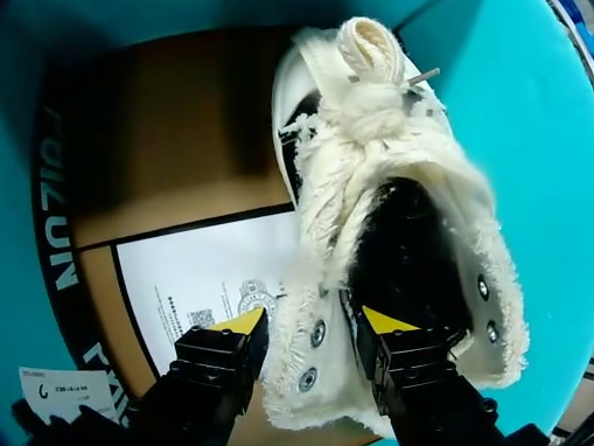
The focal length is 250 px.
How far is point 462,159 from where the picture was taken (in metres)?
0.06

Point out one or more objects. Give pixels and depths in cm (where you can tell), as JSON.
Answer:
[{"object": "printed paper sheet", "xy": [198, 273], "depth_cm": 14.1}, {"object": "teal wall", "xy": [524, 120]}, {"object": "shoe", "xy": [384, 155], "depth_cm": 6.4}]

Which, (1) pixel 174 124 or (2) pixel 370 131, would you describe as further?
(1) pixel 174 124

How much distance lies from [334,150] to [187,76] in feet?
0.42

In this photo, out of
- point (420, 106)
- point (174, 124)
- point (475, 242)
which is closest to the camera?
point (475, 242)

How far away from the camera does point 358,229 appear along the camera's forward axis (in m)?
0.07

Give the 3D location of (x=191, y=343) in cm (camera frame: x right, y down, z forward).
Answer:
(-4.0, 4.4, 7.8)

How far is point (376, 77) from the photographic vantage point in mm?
66

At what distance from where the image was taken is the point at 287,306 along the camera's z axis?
69 millimetres

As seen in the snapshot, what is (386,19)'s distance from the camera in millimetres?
136

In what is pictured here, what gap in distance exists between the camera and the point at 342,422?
0.530ft

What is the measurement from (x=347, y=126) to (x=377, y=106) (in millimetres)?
12

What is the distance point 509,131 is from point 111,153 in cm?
23.9

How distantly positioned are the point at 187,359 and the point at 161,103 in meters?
0.15

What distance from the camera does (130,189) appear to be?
127 mm

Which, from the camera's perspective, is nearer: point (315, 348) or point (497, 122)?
point (315, 348)

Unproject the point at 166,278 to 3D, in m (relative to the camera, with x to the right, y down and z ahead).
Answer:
(-0.082, 0.034, 0.135)

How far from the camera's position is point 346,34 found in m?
0.06
